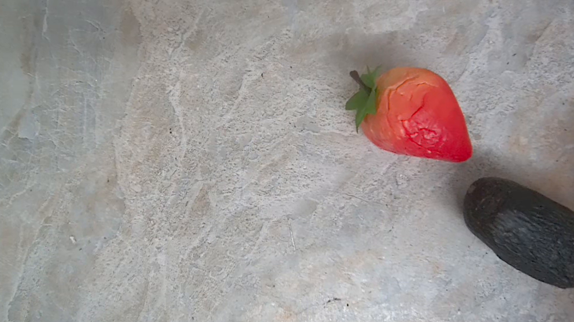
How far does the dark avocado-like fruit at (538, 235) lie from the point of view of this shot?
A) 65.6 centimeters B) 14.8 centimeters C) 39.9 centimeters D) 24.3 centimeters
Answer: D
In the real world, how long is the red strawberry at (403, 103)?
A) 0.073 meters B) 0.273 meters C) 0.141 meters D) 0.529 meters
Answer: A
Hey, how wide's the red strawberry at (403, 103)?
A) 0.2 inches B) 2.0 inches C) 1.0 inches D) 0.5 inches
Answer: B
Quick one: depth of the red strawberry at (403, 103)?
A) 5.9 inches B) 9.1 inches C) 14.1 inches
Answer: B
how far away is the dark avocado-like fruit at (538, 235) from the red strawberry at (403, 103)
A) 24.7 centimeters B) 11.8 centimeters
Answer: B
